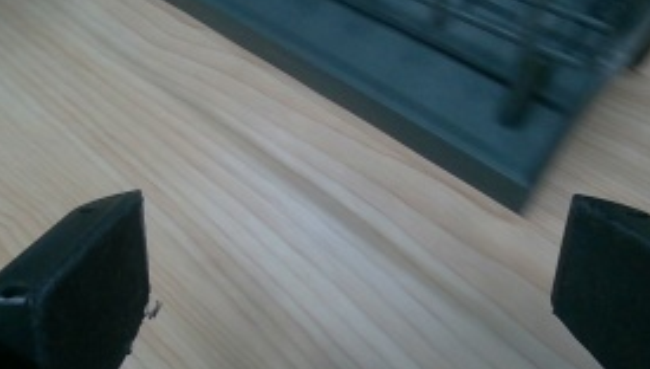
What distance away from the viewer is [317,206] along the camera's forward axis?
17.3cm

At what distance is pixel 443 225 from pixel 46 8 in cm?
21.9

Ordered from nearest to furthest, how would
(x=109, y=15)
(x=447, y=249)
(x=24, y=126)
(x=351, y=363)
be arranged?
(x=351, y=363) < (x=447, y=249) < (x=24, y=126) < (x=109, y=15)

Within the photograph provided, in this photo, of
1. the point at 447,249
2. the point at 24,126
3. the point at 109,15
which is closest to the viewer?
the point at 447,249

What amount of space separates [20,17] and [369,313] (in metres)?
0.222

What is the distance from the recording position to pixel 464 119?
17.3 cm

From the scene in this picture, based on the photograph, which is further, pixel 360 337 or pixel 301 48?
pixel 301 48

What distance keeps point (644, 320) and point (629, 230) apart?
0.013 meters

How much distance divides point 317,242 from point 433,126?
0.055 m

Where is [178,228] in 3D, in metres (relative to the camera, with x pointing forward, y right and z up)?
(0.169, -0.049, -0.015)

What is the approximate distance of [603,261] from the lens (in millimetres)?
81

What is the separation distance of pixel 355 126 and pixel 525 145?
0.198 ft

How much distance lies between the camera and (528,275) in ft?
0.514

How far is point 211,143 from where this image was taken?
19.2 centimetres

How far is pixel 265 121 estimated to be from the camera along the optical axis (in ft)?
0.649

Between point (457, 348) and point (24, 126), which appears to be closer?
point (457, 348)

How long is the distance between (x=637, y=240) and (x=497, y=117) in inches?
3.97

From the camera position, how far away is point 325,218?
170 mm

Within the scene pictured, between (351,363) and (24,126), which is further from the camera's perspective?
(24,126)

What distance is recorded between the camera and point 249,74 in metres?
0.214

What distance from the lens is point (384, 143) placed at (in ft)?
0.622

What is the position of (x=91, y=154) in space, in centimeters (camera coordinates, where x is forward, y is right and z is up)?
(19.0, -8.8, 1.1)

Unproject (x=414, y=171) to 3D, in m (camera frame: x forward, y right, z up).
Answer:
(0.181, 0.031, 0.004)
